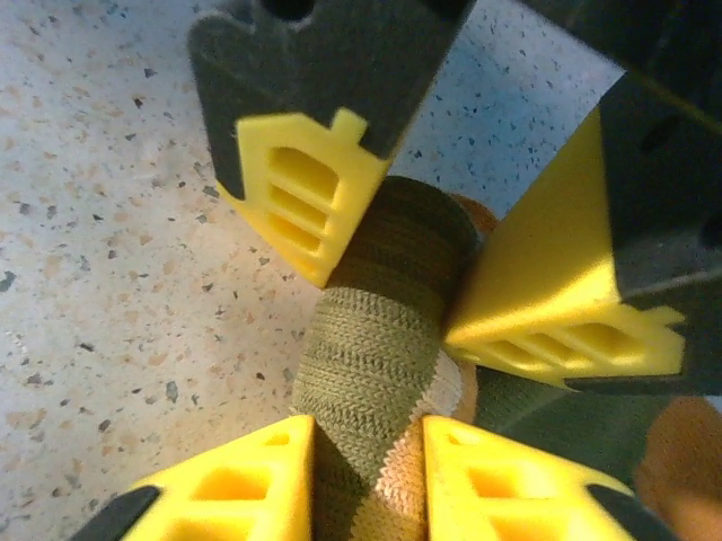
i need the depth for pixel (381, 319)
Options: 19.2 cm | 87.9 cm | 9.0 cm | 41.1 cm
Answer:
9.0 cm
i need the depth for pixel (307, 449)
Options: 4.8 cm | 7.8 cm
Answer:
7.8 cm
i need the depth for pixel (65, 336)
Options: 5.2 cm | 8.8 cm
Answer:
8.8 cm
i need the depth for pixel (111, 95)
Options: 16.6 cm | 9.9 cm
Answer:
9.9 cm
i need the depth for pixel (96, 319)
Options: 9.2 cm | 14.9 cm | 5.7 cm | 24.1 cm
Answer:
9.2 cm
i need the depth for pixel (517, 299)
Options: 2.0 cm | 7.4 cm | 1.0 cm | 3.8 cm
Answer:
7.4 cm
